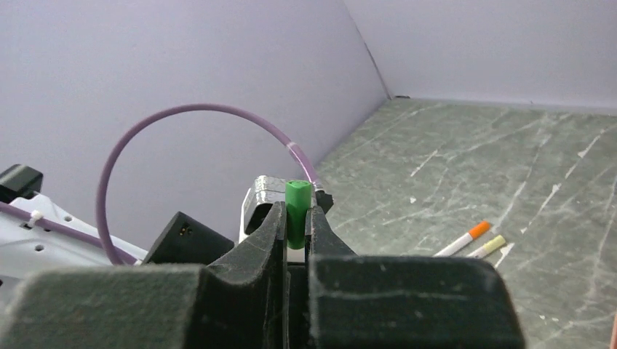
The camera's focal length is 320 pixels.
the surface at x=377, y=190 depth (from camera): 63.2 cm
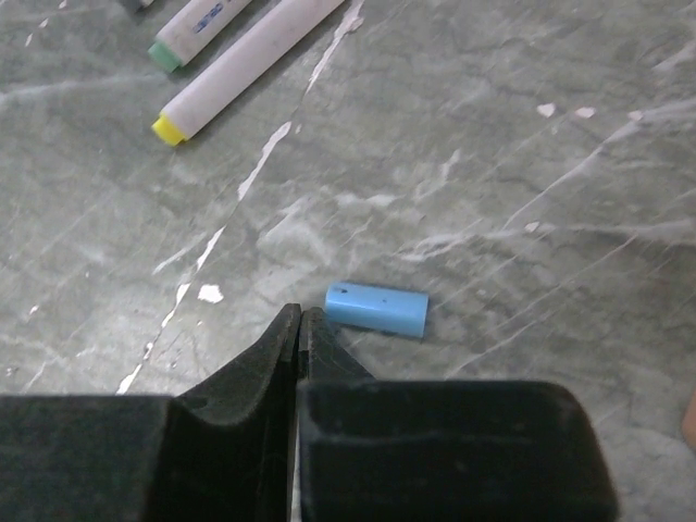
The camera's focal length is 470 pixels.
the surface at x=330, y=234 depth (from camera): 15.4 cm
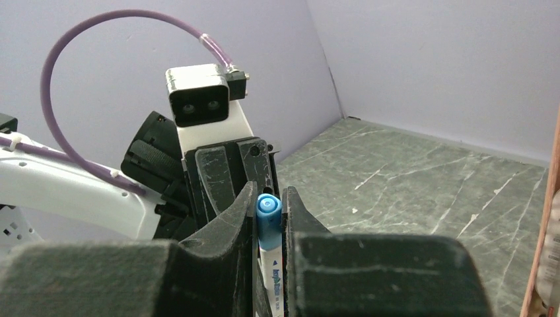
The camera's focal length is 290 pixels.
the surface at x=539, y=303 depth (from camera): 33.6 cm
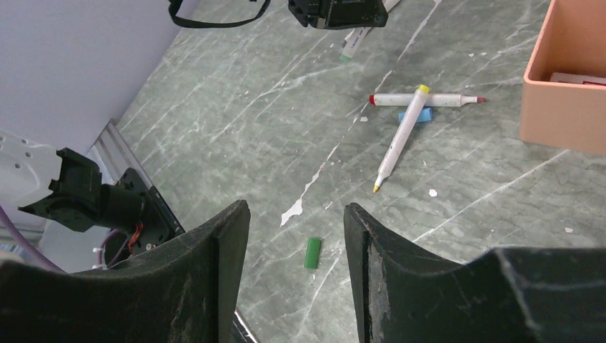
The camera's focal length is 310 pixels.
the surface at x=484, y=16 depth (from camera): 31.1 cm
